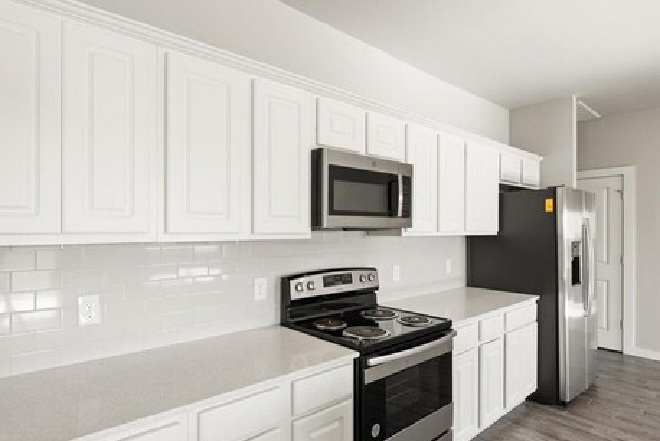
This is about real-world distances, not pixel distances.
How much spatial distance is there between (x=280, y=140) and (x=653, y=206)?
4.61 meters

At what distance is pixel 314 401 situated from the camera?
64.6 inches

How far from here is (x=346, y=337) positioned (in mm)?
1925

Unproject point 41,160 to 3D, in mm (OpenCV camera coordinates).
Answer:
(-930, -188, 1306)

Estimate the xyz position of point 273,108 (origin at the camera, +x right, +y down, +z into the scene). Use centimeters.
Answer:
(-27, -52, 198)

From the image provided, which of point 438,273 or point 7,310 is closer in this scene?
point 7,310

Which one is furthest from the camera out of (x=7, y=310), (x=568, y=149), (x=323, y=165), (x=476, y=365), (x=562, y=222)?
(x=568, y=149)

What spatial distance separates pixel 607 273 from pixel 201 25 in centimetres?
506

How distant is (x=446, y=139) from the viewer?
9.98 ft

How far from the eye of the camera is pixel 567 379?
10.8 ft

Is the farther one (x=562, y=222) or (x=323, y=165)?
(x=562, y=222)

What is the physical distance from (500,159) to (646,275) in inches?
99.9

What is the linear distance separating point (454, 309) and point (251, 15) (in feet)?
7.31

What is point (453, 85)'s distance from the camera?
12.5 ft

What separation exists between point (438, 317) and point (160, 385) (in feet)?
5.30

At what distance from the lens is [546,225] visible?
135 inches

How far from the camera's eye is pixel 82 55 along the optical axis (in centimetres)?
142

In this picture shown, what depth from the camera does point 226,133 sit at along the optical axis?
5.89 ft

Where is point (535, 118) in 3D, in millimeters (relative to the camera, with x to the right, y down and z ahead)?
(2104, -1025, 4384)

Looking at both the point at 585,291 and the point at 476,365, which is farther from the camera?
the point at 585,291

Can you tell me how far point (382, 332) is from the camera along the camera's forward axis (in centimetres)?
203

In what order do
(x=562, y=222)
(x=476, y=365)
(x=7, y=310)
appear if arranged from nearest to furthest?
1. (x=7, y=310)
2. (x=476, y=365)
3. (x=562, y=222)

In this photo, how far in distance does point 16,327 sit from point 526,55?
3.58 meters
